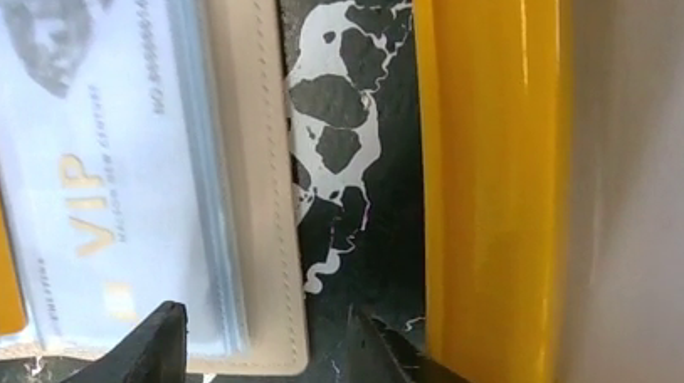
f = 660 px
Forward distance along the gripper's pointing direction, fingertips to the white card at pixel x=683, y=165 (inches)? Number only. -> 0.4
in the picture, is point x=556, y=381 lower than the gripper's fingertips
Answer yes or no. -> yes
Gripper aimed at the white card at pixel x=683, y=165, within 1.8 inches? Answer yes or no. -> no
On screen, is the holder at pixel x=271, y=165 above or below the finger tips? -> above
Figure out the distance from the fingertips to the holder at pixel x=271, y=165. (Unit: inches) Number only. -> 1.4
